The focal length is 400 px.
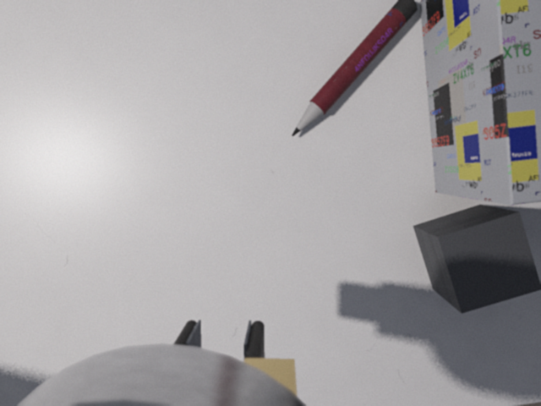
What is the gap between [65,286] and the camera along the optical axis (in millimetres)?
268

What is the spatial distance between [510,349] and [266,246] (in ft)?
0.560

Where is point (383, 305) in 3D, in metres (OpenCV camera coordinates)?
(0.073, 0.067, 0.259)

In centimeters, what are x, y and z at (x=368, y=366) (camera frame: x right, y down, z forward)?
(6.4, 10.8, 26.3)

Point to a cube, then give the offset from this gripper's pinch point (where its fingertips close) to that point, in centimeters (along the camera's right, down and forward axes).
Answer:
(478, 256), offset (12.8, -3.1, 4.4)

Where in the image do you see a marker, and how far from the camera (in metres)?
[357, 62], 0.234 metres

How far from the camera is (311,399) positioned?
0.875 ft

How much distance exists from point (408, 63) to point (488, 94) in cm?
8.2

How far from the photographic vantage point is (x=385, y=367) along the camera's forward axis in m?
0.262

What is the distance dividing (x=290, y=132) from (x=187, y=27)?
92 mm

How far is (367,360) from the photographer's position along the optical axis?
262mm

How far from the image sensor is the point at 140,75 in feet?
0.832

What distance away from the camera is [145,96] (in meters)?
0.255

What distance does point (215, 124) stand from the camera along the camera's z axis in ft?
0.833

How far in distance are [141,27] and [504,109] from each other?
8.27 inches

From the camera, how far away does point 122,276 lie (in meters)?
0.266

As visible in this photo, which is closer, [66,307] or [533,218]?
[533,218]
